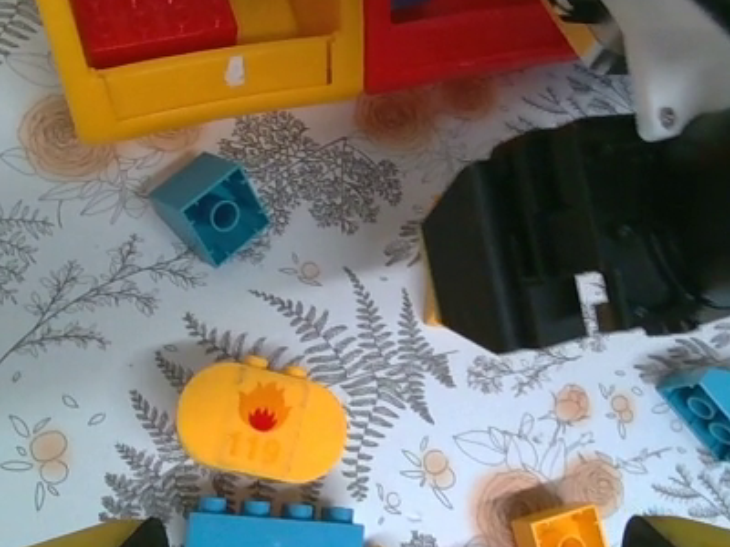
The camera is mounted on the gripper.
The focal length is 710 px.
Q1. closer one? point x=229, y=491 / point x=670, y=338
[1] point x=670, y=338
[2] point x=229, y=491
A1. [2] point x=229, y=491

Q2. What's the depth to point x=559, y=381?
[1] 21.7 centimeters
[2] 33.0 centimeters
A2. [2] 33.0 centimeters

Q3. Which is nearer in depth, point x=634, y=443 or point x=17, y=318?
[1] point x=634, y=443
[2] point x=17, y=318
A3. [2] point x=17, y=318

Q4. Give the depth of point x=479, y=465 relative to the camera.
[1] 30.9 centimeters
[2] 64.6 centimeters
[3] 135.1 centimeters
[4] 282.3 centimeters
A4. [1] 30.9 centimeters

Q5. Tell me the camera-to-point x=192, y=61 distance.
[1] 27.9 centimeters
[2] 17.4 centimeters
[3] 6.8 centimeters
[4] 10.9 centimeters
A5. [1] 27.9 centimeters

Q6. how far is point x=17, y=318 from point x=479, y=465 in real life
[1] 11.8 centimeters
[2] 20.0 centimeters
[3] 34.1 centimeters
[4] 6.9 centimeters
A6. [2] 20.0 centimeters

